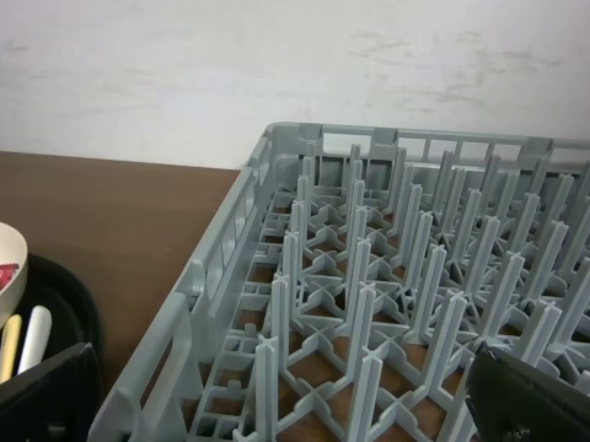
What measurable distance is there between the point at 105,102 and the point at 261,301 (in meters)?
0.457

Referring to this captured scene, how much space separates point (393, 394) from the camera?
28.6 centimetres

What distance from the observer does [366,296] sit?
9.95 inches

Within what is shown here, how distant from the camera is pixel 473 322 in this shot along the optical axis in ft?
1.115

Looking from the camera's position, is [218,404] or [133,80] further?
[133,80]

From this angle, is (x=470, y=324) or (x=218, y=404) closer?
(x=218, y=404)

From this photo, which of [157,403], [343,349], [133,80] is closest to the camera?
[157,403]

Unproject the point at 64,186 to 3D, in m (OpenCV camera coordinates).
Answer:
(-0.338, -0.051, 0.573)

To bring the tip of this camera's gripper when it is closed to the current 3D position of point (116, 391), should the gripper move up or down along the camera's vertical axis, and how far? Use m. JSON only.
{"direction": "down", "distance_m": 0.036}

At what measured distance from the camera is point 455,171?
498 mm

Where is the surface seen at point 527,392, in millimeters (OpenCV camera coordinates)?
(44, 32, 75)

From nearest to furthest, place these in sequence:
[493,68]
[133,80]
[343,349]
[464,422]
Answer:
[464,422] < [343,349] < [493,68] < [133,80]

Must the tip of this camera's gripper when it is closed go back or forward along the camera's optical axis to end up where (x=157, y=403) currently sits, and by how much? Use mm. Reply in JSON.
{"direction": "forward", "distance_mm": 99}

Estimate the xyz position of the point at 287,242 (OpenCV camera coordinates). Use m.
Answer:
(-0.007, 0.017, 0.322)

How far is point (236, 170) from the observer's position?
2.105 feet

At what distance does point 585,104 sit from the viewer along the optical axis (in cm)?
52.8

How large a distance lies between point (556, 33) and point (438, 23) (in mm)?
143

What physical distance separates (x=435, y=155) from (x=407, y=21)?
176mm

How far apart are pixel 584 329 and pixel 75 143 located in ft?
2.377

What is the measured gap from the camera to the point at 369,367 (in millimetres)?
204

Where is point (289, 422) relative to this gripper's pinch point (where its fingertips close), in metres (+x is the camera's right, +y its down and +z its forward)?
(-0.001, 0.095, 0.161)

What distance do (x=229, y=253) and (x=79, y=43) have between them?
48.0 cm

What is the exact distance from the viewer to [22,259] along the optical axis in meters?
0.329

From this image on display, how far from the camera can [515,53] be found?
0.513 metres

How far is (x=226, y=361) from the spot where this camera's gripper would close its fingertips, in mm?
212

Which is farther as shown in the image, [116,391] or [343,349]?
[343,349]

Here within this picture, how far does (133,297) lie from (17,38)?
48.9cm
